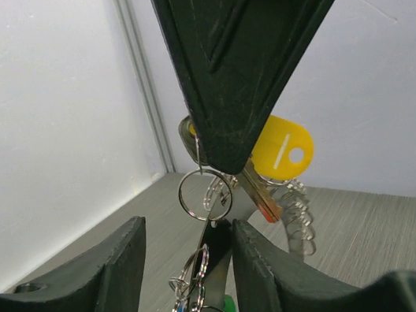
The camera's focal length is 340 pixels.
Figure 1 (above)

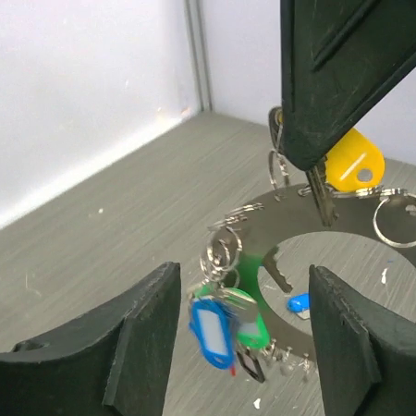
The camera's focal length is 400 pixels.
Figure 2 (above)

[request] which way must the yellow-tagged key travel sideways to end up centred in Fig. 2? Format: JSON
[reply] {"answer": "left"}
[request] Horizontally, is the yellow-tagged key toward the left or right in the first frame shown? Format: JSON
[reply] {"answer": "right"}
